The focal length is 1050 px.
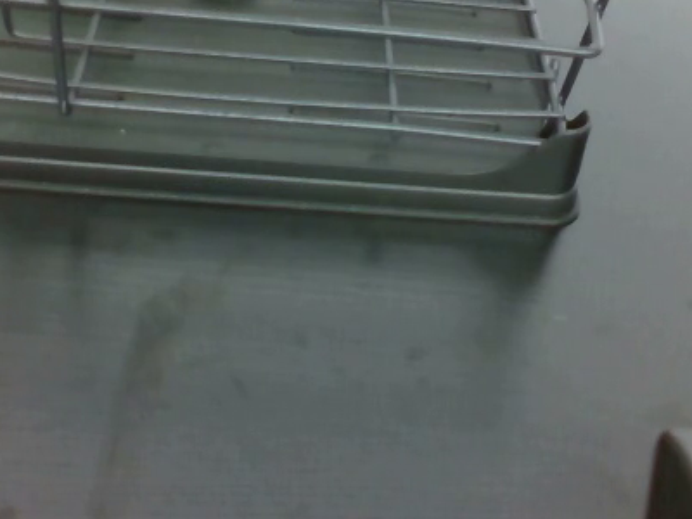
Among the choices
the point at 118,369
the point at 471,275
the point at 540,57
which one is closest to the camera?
the point at 118,369

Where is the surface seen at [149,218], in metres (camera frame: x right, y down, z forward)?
(-0.078, -0.016, 0.414)

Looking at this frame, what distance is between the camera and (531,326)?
40.0 cm

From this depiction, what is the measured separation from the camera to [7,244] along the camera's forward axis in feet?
1.284

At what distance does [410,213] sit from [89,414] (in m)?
0.163

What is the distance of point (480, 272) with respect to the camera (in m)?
0.418

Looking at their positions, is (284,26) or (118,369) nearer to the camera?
(118,369)

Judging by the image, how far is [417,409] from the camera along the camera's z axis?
1.188ft

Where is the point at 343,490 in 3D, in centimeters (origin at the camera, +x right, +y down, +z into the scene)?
(-0.1, 7.3, 33.4)

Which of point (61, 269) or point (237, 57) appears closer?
point (61, 269)

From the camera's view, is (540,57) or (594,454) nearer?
(594,454)

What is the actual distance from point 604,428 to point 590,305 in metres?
0.061

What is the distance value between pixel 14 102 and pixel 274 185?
0.112 metres

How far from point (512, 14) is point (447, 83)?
0.087 meters

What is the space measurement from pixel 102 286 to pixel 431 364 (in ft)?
0.404

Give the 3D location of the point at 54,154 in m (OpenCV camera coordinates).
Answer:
(-0.116, -0.042, 0.415)

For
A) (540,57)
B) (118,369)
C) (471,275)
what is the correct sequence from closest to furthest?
(118,369) → (471,275) → (540,57)

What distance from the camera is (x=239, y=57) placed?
472 mm

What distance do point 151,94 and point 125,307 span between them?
10.3cm

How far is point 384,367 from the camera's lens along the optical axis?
37.4cm

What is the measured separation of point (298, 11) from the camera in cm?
52.2

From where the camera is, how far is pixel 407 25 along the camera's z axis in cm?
52.6

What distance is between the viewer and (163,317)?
376 mm
